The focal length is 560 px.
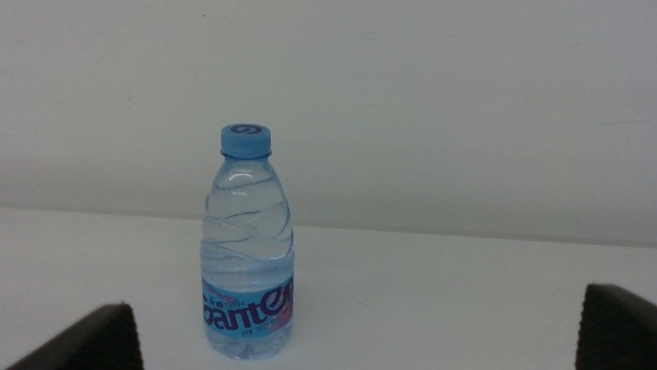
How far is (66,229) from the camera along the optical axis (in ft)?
1.83

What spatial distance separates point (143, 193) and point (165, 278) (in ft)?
0.63

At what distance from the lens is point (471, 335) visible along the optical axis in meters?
0.45

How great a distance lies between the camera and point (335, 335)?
1.437 ft

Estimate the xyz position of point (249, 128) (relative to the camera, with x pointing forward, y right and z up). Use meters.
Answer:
(0.366, -0.051, 0.037)

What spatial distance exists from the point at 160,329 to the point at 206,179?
0.805ft

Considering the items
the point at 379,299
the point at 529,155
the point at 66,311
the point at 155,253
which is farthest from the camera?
the point at 529,155

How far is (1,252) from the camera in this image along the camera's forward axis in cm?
50.2

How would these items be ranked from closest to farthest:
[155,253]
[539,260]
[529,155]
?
[155,253]
[539,260]
[529,155]

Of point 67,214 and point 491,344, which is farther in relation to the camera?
point 67,214

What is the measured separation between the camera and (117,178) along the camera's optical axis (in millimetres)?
651

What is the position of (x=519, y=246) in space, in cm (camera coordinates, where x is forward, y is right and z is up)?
(59.1, 20.2, -6.5)

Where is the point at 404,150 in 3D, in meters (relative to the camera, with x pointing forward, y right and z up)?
(0.622, 0.084, 0.038)

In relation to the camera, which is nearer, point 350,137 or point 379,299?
point 379,299

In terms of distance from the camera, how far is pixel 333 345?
0.43m

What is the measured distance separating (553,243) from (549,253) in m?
0.03

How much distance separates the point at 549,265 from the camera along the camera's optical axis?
1.834ft

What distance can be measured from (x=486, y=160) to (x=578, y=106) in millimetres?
109

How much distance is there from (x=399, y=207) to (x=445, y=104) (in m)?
0.13

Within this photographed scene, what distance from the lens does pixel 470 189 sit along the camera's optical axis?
63.7 cm

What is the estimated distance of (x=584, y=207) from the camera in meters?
0.64

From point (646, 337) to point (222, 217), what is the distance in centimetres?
29.6

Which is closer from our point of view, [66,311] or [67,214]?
[66,311]
